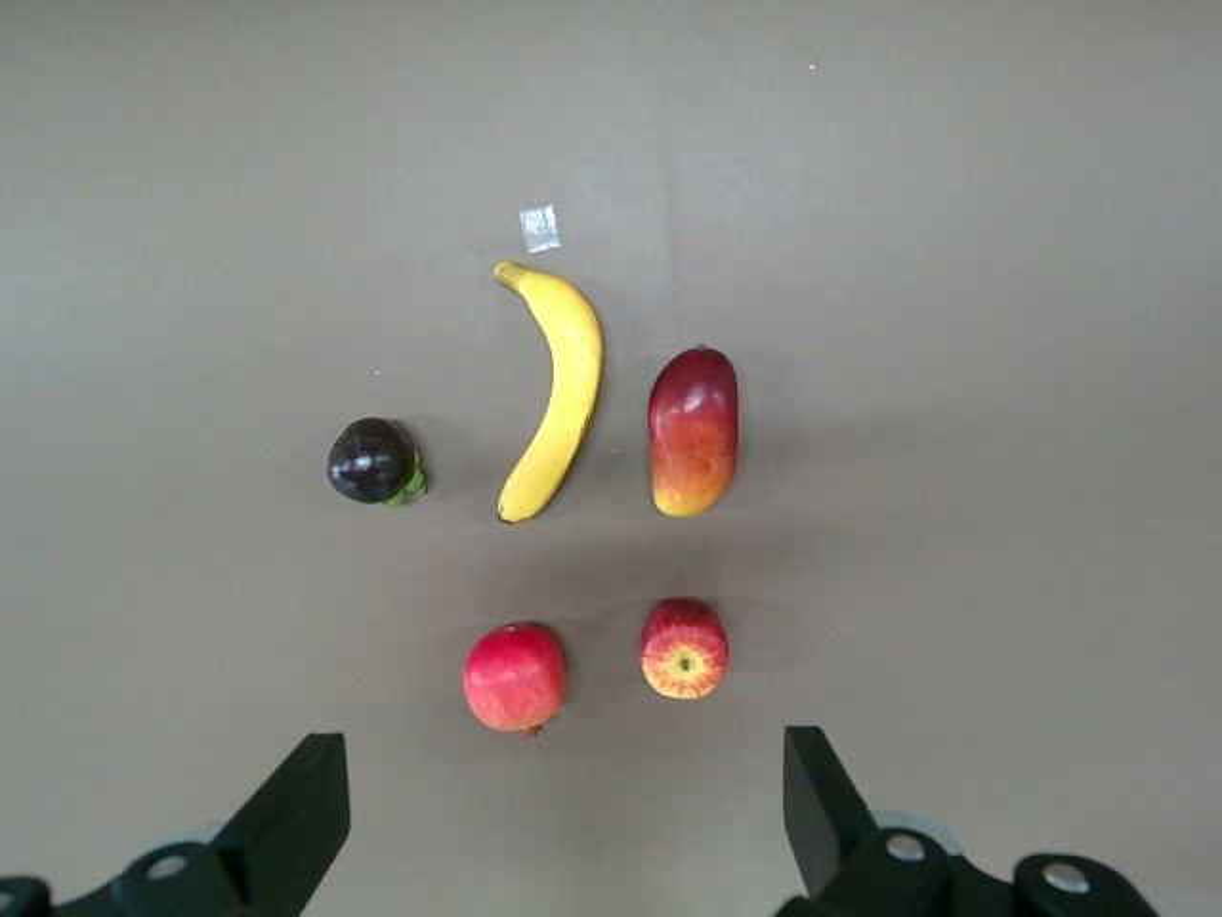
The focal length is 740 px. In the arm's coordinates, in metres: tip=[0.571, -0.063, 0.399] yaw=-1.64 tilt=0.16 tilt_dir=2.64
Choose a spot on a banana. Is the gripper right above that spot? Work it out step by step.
Banana: at (566, 319)
Spot straight below the gripper: (638, 426)
Gap right in the picture ~ -0.049 m
Gap up in the picture ~ 0.081 m
Picture right, in the arm's axes = (cos(yaw), sin(yaw)) = (cos(-1.64), sin(-1.64)) = (-0.069, -0.998)
Picture up, in the arm's axes = (-sin(yaw), cos(yaw)) = (0.998, -0.069)
Move = gap right * picture right + gap up * picture up = -0.049 * (-0.069, -0.998) + 0.081 * (0.998, -0.069) = (0.084, 0.043) m
Goal = tip + move = (0.571, -0.063) + (0.084, 0.043) = (0.655, -0.020) m
Length of the move = sqrt(0.084**2 + 0.043**2) = 0.094 m
Lined up (within 0.02 m)? 0.094 >= 0.02, so no
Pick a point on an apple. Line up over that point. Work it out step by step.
Apple: at (684, 644)
Spot straight below the gripper: (638, 426)
Gap right in the picture ~ 0.032 m
Gap up in the picture ~ -0.146 m
Picture right, in the arm's axes = (cos(yaw), sin(yaw)) = (cos(-1.64), sin(-1.64)) = (-0.069, -0.998)
Picture up, in the arm's axes = (-sin(yaw), cos(yaw)) = (0.998, -0.069)
Move = gap right * picture right + gap up * picture up = 0.032 * (-0.069, -0.998) + (-0.146) * (0.998, -0.069) = (-0.148, -0.022) m
Goal = tip + move = (0.571, -0.063) + (-0.148, -0.022) = (0.423, -0.085) m
Length of the move = sqrt((-0.148)**2 + (-0.022)**2) = 0.150 m
Lined up before moving (within 0.02 m)? 0.150 >= 0.02, so no
